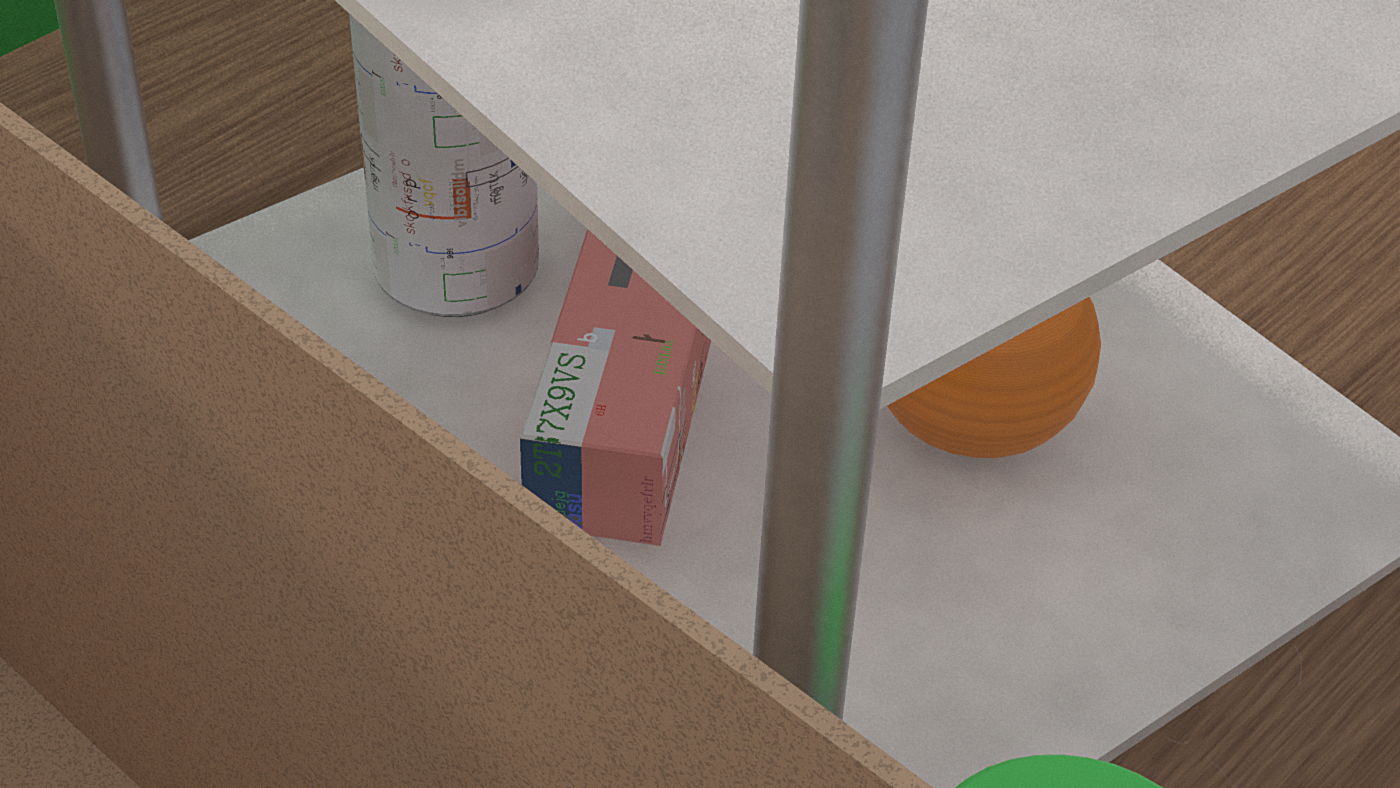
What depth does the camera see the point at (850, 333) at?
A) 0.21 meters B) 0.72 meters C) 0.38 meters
C
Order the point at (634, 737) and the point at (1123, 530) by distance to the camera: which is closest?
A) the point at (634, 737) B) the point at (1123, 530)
A
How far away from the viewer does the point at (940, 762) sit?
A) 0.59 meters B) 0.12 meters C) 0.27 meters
A
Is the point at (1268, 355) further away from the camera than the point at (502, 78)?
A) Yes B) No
A
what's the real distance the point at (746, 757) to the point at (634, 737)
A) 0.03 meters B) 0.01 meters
A
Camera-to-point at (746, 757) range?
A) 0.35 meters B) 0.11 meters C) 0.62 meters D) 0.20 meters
A
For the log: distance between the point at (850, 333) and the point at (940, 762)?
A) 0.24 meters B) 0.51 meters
A
